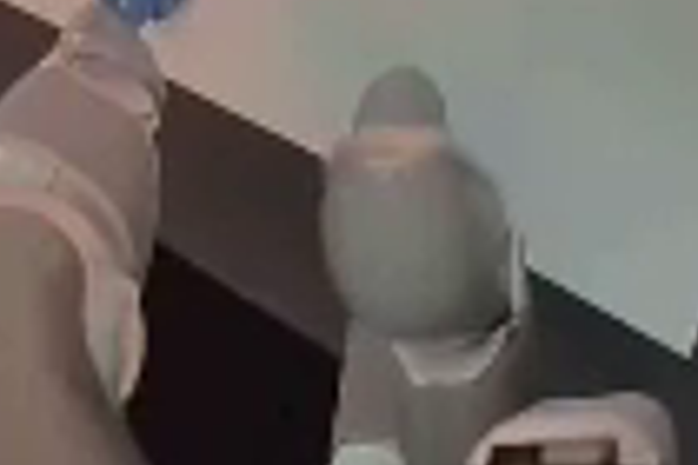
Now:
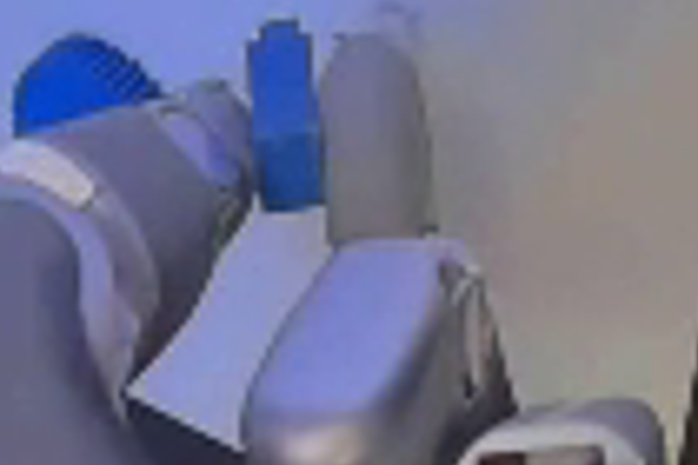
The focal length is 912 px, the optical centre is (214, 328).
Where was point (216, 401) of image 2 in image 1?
[256, 68]
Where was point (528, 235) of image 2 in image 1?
out of view
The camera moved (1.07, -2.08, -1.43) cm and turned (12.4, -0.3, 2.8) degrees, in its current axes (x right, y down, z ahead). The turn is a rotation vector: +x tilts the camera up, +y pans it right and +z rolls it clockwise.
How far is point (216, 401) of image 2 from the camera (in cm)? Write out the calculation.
Same point in image 1: (256, 68)
Lens distortion: too large to triangulate
Estimated depth ≈ 26.7 cm
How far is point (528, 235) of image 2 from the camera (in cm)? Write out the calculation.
Same point in image 1: out of view, so can't triangulate
Estimated depth ≈ 16.6 cm
